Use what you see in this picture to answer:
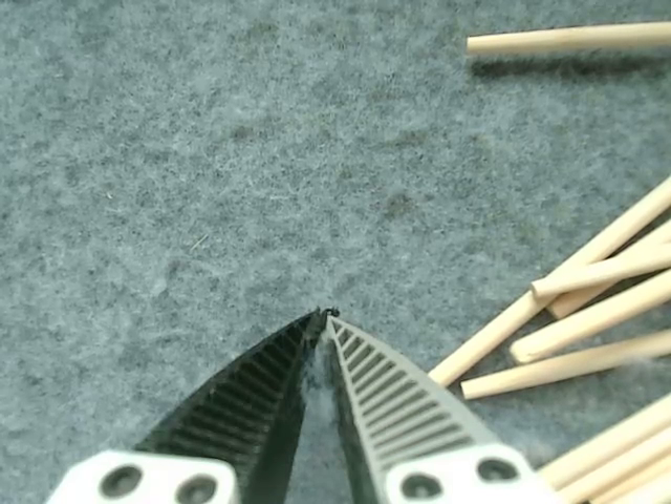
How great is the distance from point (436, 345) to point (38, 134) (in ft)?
0.446

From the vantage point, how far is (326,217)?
13.4 centimetres

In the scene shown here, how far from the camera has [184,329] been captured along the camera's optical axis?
13.6cm

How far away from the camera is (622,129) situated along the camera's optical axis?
0.411 feet

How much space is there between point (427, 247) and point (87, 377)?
105 mm

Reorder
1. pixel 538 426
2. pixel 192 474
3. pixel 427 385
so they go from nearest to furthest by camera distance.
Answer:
pixel 192 474 → pixel 427 385 → pixel 538 426

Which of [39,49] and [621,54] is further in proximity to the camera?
[39,49]

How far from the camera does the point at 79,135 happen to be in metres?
0.146

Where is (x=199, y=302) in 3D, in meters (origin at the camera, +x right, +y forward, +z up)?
(-0.039, 0.136, -0.015)

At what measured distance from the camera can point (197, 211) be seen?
13.9 centimetres

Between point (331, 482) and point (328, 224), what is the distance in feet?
0.227

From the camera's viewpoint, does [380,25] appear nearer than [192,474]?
No

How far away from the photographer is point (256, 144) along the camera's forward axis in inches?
5.44

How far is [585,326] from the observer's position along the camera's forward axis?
0.112 metres

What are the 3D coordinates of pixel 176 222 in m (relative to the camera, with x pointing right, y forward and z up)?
(-0.046, 0.139, 0.008)

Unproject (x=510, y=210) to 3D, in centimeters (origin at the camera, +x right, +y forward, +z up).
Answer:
(4.7, 12.7, 1.1)

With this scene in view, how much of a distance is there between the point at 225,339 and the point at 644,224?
11.4cm

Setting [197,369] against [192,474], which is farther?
[197,369]

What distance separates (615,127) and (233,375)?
0.377ft

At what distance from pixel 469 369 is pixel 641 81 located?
8.9 cm

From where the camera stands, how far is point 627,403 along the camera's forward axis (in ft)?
0.394

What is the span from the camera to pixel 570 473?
0.379 feet

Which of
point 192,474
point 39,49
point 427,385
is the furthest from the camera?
point 39,49
